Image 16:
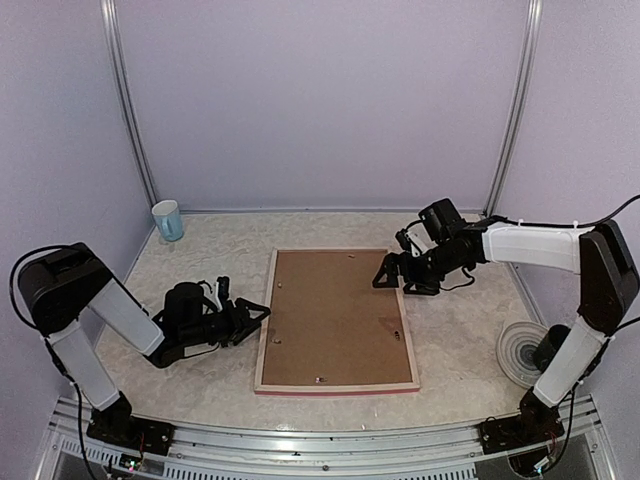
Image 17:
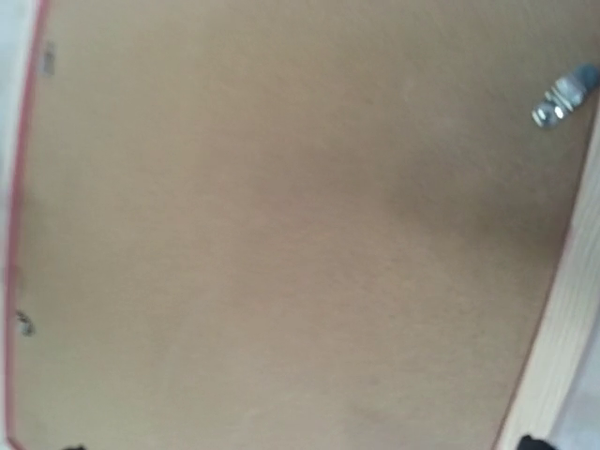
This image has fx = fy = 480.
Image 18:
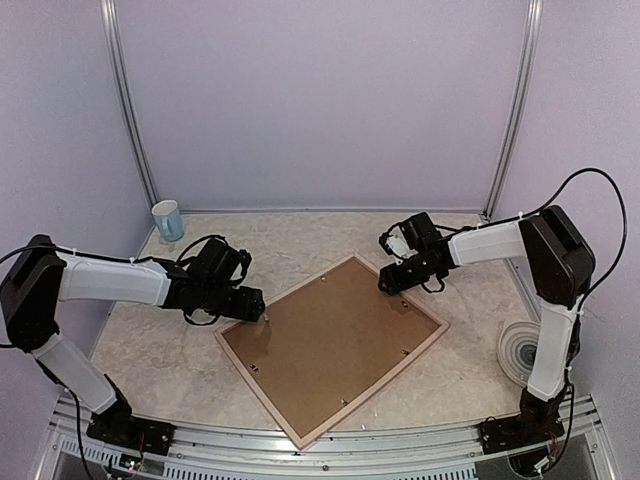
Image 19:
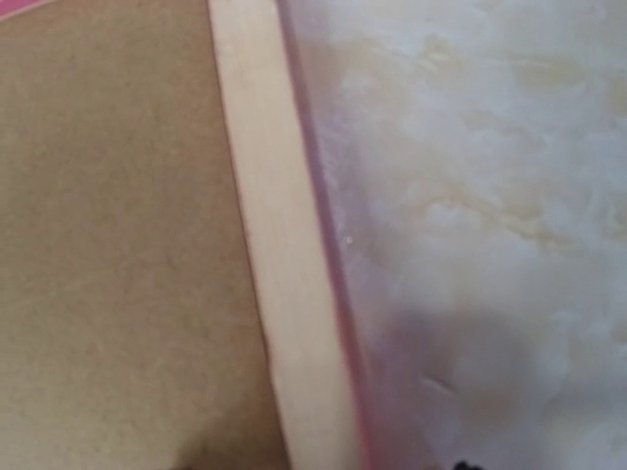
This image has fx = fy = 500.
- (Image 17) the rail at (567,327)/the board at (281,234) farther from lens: The board.
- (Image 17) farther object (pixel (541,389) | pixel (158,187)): Pixel (158,187).
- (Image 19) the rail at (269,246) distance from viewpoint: 4.3 in.
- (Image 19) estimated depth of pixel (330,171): 4.5 in.
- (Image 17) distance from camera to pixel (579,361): 5.1 in.
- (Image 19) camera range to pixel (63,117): 4.6 in.
